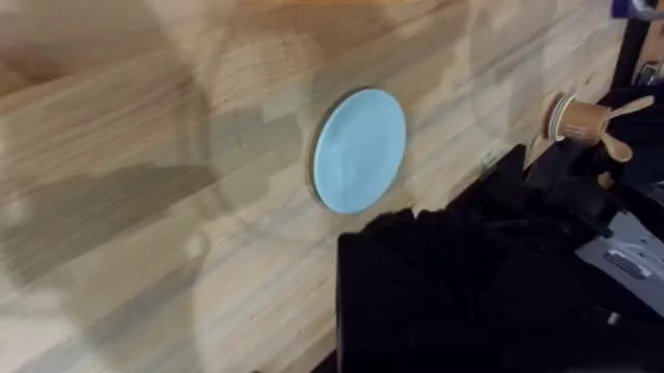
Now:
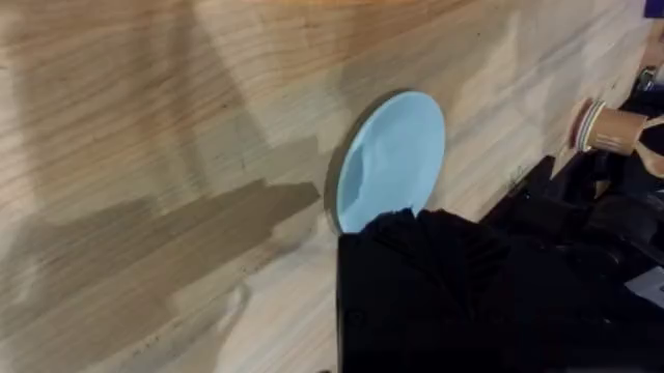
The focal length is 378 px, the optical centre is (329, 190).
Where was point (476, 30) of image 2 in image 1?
[428, 39]
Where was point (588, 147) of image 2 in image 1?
[561, 137]
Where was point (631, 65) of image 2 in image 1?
[605, 62]
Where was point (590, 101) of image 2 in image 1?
[561, 94]
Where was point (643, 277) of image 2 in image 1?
[589, 245]
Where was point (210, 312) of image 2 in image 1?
[219, 251]
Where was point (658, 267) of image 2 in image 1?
[600, 237]
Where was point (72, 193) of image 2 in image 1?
[129, 156]
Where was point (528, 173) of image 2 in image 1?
[499, 160]
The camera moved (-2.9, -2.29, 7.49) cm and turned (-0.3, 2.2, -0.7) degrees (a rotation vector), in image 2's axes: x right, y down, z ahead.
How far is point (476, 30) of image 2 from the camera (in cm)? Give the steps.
Same point in image 1: (428, 39)
Lens distortion: small
With the camera's turn undone = (428, 39) rotated by (0.3, -2.2, 0.7) degrees = (415, 39)
Shift in x = 415 - 476 = -61 px
Pixels from centre = 415 - 329 = 86 px
Depth = (focal length · move right - pixels from centre · move ahead) / shift = (378 · (-2.9) - 86 · 7.49) / (-61) = (-1096.2 - 644.14) / (-61) = -1740.34 / (-61) = 28.5 cm
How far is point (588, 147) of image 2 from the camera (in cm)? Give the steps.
Same point in image 1: (561, 137)
Lens distortion: small
With the camera's turn undone = (561, 137) rotated by (0.3, -2.2, 0.7) degrees = (542, 139)
Shift in x = 542 - 588 = -46 px
Pixels from centre = 542 - 329 = 213 px
Depth = (focal length · move right - pixels from centre · move ahead) / shift = (378 · (-2.9) - 213 · 7.49) / (-46) = (-1096.2 - 1595.37) / (-46) = -2691.57 / (-46) = 58.5 cm
